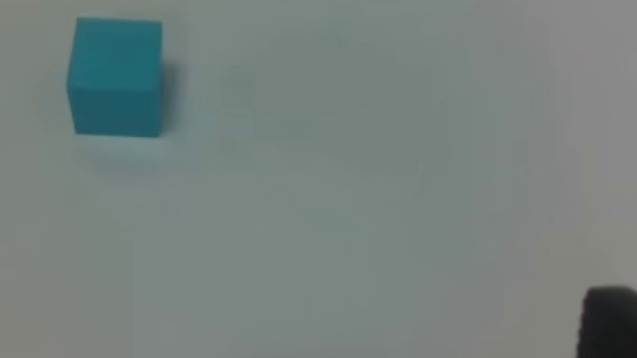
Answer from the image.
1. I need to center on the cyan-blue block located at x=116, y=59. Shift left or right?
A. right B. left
B
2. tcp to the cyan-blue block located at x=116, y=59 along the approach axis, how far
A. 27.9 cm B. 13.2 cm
A
